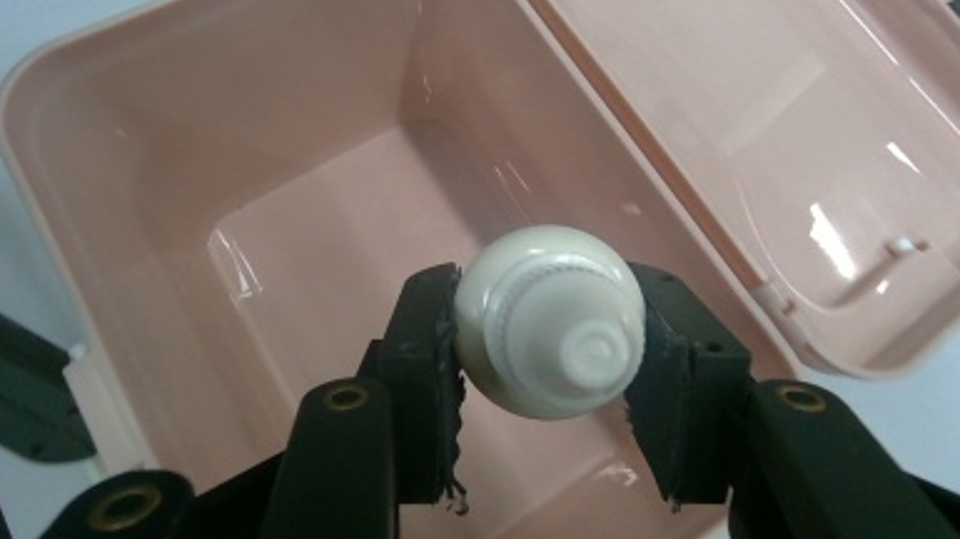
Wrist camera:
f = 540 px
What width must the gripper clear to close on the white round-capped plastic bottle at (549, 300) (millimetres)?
approximately 28 millimetres
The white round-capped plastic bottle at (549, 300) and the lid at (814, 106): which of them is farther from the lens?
the lid
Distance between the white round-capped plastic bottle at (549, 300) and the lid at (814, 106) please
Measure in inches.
approximately 7.8 inches
